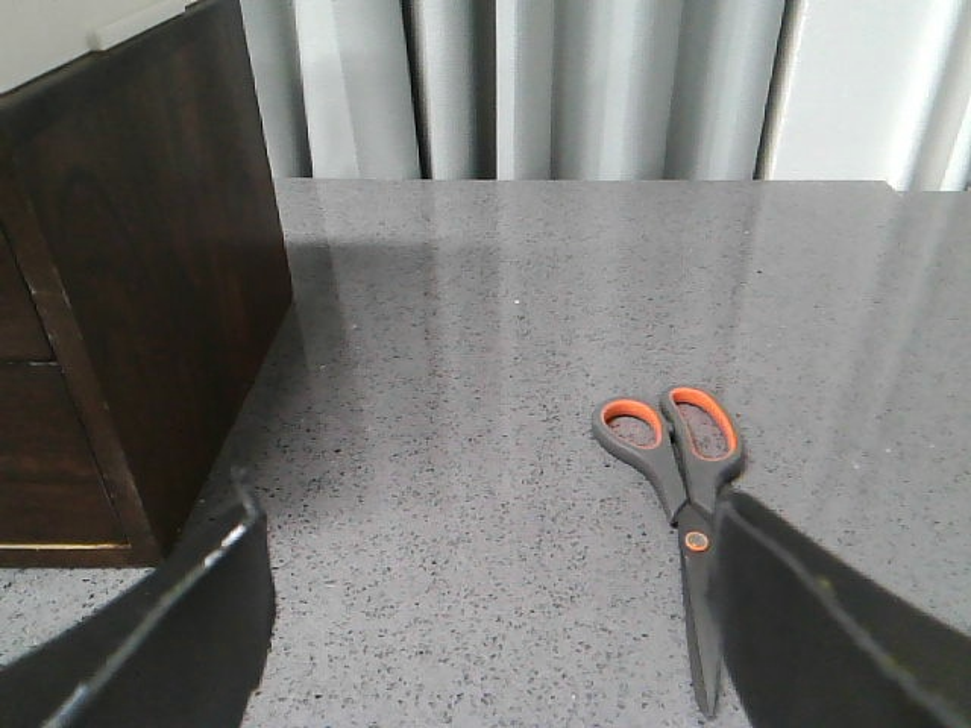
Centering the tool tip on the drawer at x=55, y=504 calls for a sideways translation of one hundred eighty-four millimetres left.
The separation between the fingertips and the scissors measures two hundred seventy-six millimetres.
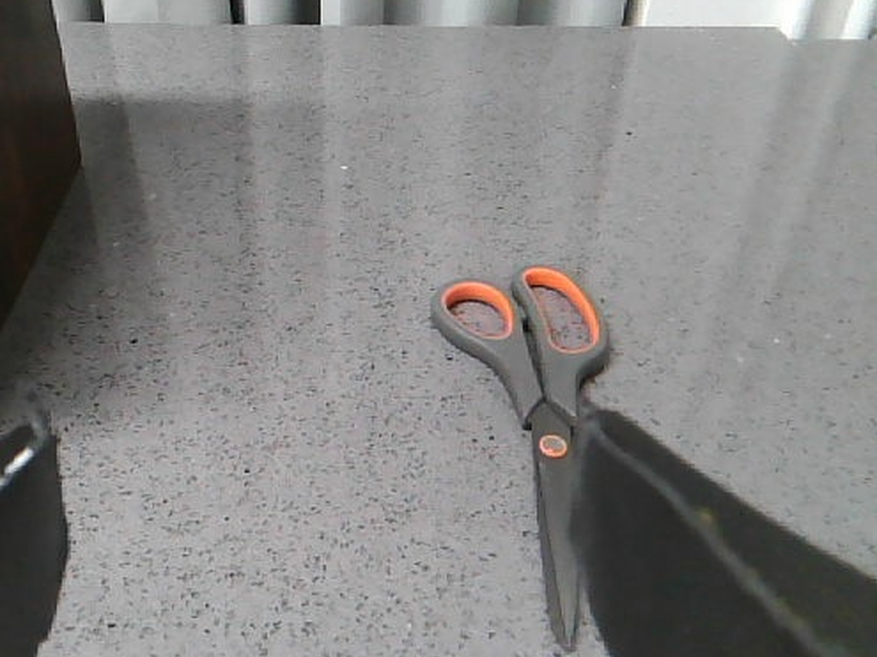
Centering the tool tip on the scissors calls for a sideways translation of ninety-nine millimetres right.
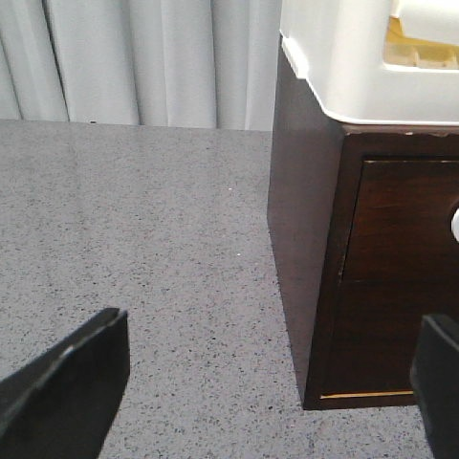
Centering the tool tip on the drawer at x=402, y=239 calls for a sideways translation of seventy-four millimetres right.
